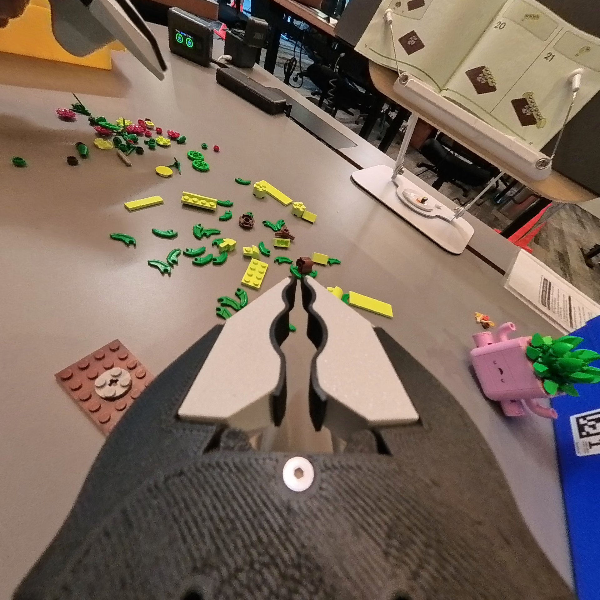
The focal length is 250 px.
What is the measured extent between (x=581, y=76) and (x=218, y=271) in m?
0.421

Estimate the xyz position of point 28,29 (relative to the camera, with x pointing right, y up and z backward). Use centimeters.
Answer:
(-31.7, 31.6, -29.4)

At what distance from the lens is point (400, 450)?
5.7 cm

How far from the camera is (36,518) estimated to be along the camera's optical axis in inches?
4.11

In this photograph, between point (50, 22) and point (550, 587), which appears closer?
point (550, 587)

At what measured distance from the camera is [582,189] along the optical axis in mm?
279

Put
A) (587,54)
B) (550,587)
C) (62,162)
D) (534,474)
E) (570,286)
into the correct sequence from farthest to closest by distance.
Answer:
(570,286) → (587,54) → (62,162) → (534,474) → (550,587)

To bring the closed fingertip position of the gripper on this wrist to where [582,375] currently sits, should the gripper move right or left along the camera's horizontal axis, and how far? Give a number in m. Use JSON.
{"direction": "right", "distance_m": 0.200}

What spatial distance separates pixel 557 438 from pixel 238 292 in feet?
1.030

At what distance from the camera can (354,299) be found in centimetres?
24.9

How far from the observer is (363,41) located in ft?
1.113

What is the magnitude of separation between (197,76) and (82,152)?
0.366m

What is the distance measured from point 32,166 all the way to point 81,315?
162 millimetres

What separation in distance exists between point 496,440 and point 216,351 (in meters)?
0.248

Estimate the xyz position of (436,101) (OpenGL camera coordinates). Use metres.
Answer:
(0.164, 0.239, -0.303)

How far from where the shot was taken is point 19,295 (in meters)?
0.151

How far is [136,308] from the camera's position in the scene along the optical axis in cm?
17.1

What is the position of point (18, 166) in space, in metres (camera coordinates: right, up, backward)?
(-0.232, 0.110, -0.208)

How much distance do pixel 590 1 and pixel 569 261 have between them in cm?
379.9

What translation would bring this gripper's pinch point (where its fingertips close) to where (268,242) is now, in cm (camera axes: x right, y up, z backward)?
(-3.2, 4.5, -10.7)

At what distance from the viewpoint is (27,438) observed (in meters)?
0.117

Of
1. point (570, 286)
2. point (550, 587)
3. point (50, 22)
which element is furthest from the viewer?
point (570, 286)

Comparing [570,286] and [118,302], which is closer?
[118,302]

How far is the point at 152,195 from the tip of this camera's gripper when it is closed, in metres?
0.189

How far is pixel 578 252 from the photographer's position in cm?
318.3

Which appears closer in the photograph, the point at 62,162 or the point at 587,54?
the point at 62,162

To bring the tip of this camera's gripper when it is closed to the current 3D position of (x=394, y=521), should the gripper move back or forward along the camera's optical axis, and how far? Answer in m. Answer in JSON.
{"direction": "back", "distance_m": 0.109}
